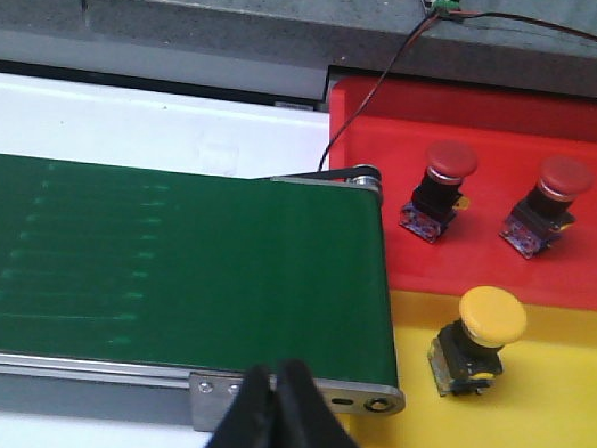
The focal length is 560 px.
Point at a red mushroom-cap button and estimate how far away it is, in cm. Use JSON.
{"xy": [452, 159], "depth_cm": 40.6}
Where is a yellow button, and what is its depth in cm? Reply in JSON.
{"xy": [493, 315], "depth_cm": 31.9}
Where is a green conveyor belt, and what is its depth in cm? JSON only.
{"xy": [45, 258], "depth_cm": 32.9}
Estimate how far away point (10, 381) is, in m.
0.350
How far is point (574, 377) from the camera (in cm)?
38.4
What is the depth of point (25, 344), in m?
0.292
